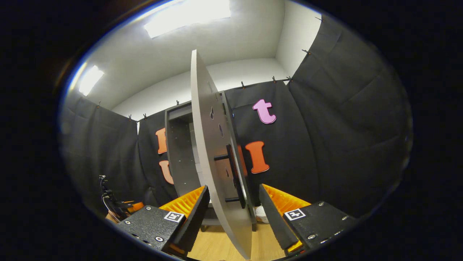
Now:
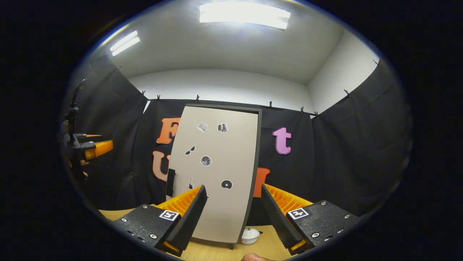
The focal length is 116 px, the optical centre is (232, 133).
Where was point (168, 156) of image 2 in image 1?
[169, 161]
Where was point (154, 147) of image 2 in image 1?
[159, 158]
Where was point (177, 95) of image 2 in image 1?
[160, 107]
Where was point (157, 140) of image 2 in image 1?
[159, 152]
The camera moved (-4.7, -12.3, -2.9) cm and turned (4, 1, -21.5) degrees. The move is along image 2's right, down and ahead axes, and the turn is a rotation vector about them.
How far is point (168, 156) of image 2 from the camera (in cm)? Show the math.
Same point in image 1: (169, 161)
Lens distortion: too large to triangulate
Depth ≈ 90.6 cm
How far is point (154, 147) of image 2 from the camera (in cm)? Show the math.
Same point in image 1: (159, 158)
Lens distortion: too large to triangulate
Depth ≈ 96.1 cm
